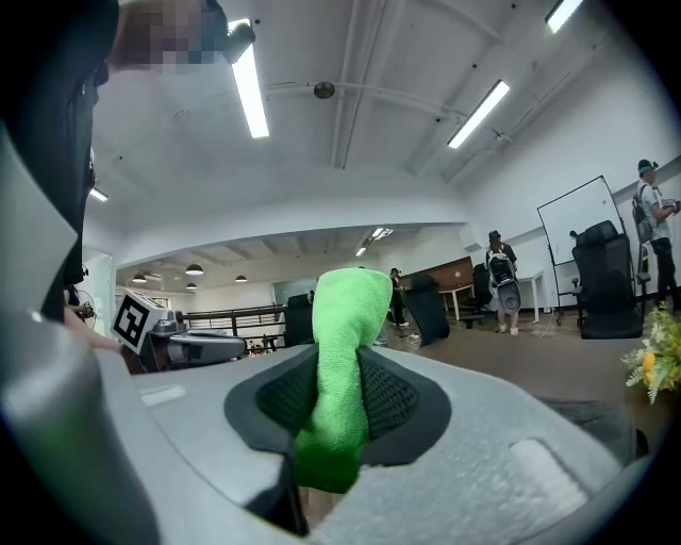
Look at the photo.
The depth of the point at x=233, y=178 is 239 cm.
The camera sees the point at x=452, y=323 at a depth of 306 cm.
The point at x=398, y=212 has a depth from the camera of 272 cm.
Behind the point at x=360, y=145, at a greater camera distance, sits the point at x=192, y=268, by 129 cm.
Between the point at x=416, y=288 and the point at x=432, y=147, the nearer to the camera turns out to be the point at x=416, y=288.
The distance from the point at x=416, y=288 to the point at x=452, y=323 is 271 cm.
